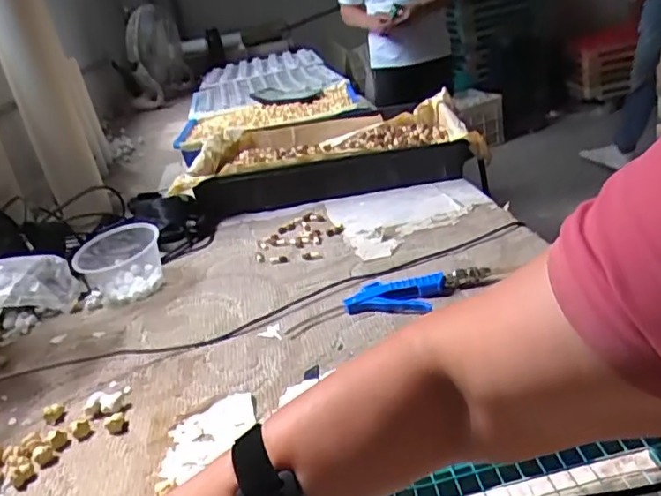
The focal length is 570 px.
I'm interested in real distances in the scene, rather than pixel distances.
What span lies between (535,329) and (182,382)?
56.2cm

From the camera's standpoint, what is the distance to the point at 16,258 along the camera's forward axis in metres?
0.806

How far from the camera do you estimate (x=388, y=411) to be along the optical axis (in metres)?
0.304

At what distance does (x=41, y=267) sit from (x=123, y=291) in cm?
16.5

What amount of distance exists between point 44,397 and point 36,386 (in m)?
0.030

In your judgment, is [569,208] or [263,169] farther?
[569,208]

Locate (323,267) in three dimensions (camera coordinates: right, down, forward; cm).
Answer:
(-1.2, 3.3, 93.3)

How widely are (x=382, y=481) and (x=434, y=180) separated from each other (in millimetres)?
922

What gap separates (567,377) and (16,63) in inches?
51.04

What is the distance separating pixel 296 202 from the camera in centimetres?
123.1

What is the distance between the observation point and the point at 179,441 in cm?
62.1

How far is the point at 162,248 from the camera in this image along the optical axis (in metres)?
1.106

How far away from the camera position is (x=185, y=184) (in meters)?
1.205

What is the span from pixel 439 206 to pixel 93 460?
2.318 feet

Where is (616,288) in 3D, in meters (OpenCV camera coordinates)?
(0.109, 0.015, 0.218)

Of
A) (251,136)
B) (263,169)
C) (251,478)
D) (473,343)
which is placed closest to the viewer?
(473,343)

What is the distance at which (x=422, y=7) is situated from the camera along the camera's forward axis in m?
2.381

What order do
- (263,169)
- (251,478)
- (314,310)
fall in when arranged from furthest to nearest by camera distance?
1. (263,169)
2. (314,310)
3. (251,478)

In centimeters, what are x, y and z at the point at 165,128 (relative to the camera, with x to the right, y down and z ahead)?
(-65.8, -47.7, 226.3)

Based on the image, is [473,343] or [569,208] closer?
[473,343]

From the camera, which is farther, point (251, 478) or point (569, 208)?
point (569, 208)

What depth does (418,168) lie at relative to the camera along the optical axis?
3.815 ft

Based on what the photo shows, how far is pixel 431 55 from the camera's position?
2.673m
